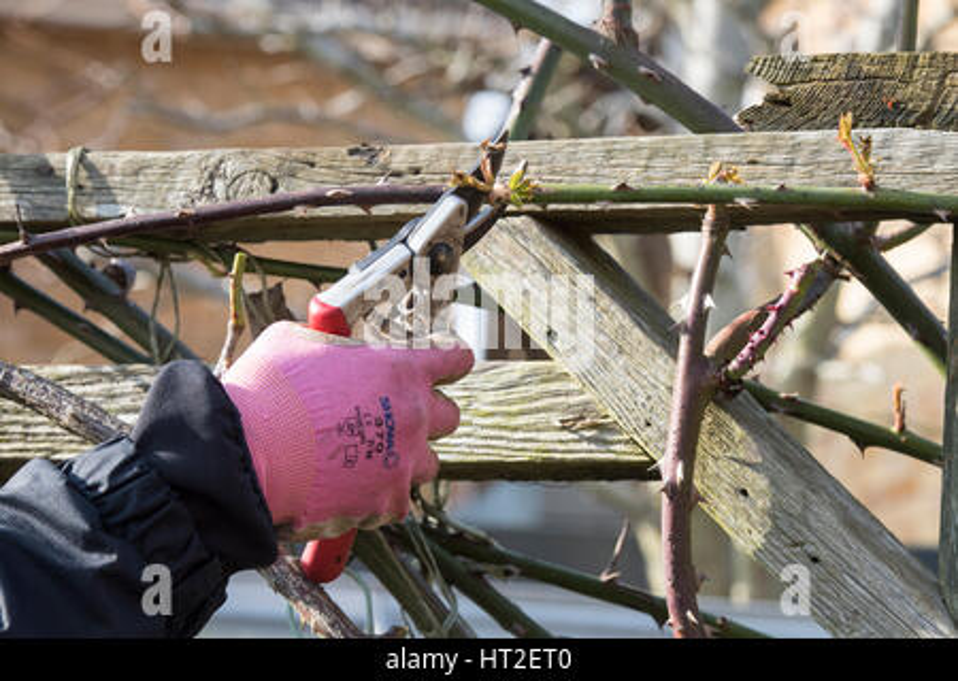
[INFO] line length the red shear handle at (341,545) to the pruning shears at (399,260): 16 cm
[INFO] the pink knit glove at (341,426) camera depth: 83 cm
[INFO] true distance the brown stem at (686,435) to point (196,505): 22 cm
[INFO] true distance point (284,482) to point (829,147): 28 cm
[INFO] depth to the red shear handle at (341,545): 92 cm
